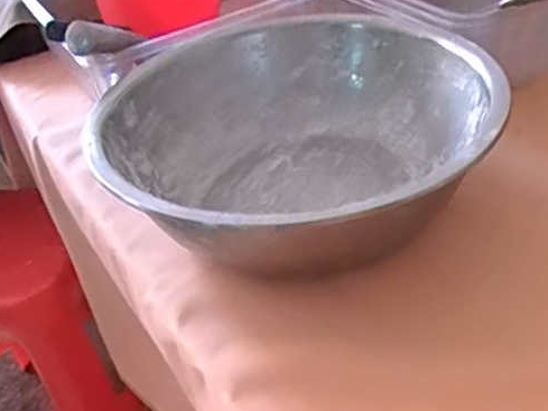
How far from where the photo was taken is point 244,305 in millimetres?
499

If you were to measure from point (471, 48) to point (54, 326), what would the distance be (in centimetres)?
74.2

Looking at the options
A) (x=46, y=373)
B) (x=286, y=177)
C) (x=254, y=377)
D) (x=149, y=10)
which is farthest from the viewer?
(x=46, y=373)

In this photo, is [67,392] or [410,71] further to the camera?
[67,392]

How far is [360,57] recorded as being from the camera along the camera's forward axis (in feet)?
2.182

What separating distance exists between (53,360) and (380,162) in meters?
0.681

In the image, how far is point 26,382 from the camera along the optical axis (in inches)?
54.46

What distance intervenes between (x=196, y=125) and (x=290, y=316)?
258 millimetres

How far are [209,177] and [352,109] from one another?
16.7 cm

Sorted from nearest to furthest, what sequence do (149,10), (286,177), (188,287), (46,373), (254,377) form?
(254,377), (188,287), (286,177), (149,10), (46,373)

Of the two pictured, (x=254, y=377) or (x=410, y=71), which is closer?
(x=254, y=377)

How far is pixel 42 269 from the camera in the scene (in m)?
0.953

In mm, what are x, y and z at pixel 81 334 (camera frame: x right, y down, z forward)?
(-302, 202, 1048)

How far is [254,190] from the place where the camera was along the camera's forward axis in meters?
0.626

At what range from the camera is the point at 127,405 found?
3.741 feet

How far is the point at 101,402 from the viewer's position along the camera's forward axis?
44.85 inches

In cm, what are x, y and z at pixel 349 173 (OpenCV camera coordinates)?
(7.3, -3.2, 62.9)

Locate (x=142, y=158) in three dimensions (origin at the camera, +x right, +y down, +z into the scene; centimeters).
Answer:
(-12.0, -4.3, 60.5)

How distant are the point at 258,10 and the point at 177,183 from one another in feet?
0.684

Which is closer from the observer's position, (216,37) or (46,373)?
(216,37)

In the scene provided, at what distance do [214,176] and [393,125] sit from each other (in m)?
0.190

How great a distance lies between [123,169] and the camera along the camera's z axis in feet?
1.815

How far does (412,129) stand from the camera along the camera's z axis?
0.647m
